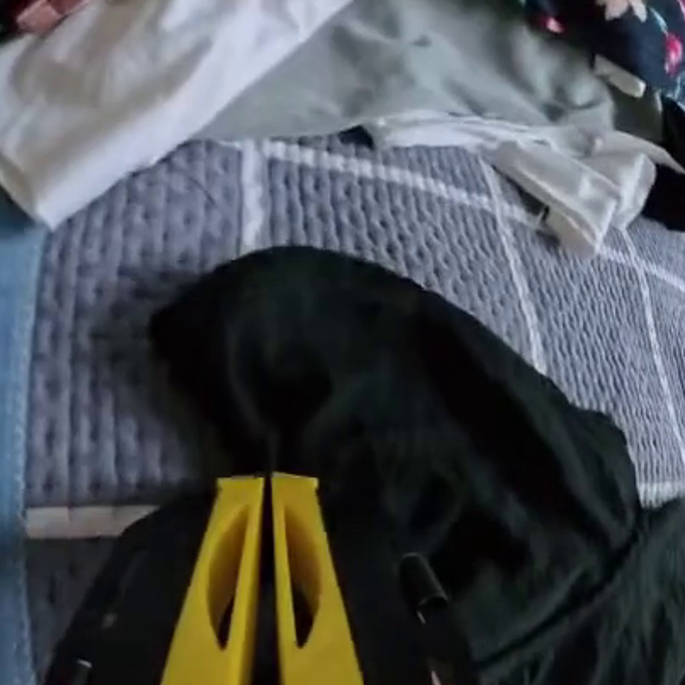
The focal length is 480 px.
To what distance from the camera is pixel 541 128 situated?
11.98 inches

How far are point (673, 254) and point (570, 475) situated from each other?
1.036 feet

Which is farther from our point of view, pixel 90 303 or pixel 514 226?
pixel 514 226

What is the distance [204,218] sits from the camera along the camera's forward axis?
194 mm

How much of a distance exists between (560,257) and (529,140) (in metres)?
0.08

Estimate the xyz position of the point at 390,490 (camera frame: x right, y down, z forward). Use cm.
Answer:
(1.7, 5.1, 16.2)

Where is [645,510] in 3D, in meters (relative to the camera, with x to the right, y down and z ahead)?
(0.162, 0.076, 0.215)

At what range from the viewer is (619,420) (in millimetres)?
255

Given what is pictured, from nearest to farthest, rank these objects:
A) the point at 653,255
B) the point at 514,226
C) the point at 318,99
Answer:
the point at 318,99
the point at 514,226
the point at 653,255

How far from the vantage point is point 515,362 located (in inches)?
7.89

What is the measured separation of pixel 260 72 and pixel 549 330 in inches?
7.68

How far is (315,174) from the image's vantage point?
9.07 inches

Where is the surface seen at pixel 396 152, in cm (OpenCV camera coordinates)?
(3.0, -10.5, 26.1)

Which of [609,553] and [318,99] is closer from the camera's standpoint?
[609,553]

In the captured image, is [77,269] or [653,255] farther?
[653,255]

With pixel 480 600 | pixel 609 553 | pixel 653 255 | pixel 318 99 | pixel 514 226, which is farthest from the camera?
pixel 653 255

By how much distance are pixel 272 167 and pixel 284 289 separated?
0.262 ft

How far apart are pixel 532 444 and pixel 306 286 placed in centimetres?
11.0

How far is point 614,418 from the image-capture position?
25.3 cm

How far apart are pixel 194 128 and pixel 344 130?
86mm

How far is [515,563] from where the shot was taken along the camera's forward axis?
0.542ft

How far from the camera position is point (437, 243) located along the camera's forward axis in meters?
0.24

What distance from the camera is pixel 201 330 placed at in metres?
0.16
